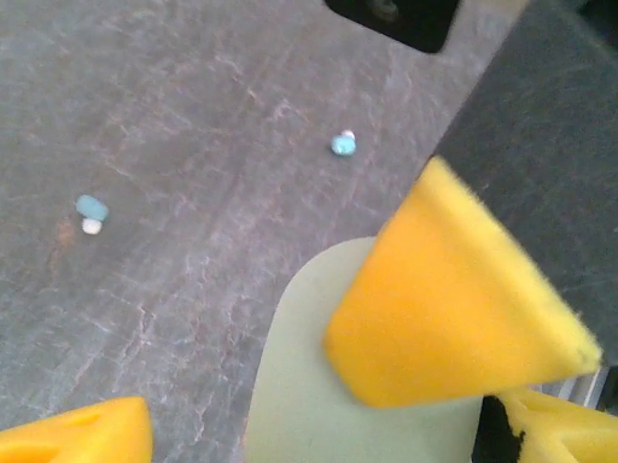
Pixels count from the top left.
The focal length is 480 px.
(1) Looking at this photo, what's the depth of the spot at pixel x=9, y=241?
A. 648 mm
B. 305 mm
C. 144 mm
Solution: B. 305 mm
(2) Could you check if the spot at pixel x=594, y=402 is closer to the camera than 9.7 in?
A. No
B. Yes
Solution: A. No
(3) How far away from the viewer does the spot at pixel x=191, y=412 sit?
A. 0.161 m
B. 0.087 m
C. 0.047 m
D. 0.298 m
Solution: D. 0.298 m
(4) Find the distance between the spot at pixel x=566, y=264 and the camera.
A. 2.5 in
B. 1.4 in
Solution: A. 2.5 in
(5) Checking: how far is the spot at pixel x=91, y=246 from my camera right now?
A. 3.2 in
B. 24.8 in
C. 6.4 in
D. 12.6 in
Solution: D. 12.6 in
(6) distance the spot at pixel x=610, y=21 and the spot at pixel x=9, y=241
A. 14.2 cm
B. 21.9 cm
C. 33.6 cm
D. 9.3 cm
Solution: C. 33.6 cm
